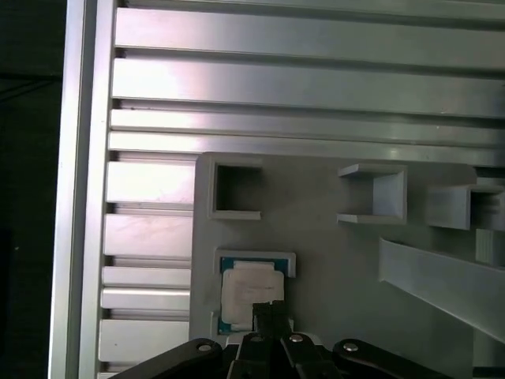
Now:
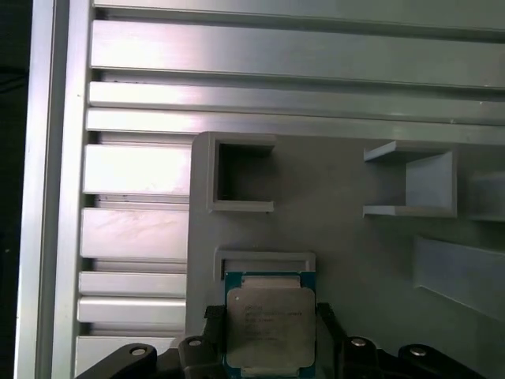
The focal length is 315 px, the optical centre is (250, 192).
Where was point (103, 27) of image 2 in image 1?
[123, 64]
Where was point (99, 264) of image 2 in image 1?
[117, 260]
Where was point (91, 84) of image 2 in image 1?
[112, 111]
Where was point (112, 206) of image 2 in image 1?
[129, 212]
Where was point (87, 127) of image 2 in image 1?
[109, 147]
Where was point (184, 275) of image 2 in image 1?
[188, 270]
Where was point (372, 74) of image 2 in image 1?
[347, 103]
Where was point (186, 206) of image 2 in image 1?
[190, 213]
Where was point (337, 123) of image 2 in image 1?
[316, 144]
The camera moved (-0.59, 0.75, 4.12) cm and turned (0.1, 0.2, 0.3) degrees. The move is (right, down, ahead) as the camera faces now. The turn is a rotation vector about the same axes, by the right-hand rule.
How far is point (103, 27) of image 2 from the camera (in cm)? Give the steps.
In image 1: (123, 64)
Lens distortion: small
Corrected for the turn = (123, 64) rotated by (-0.1, -0.2, -0.3) degrees = (121, 65)
Disparity in y = 65 - 27 = 38 px
Pixels from centre = 65 - 192 = -127 px
Depth = (focal length · move down - pixels from centre · move ahead) / disparity = (315 · 0.75 - (-127) · 4.12) / 38 = (236.25 - (-523.24)) / 38 = 759.49 / 38 = 20.0 cm
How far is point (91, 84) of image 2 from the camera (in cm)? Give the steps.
In image 1: (112, 111)
Lens distortion: small
Corrected for the turn = (112, 111) rotated by (-0.1, -0.2, -0.3) degrees = (110, 112)
Disparity in y = 112 - 84 = 28 px
Pixels from centre = 112 - 192 = -80 px
Depth = (focal length · move down - pixels from centre · move ahead) / disparity = (315 · 0.75 - (-80) · 4.12) / 28 = (236.25 - (-329.6)) / 28 = 565.85 / 28 = 20.2 cm
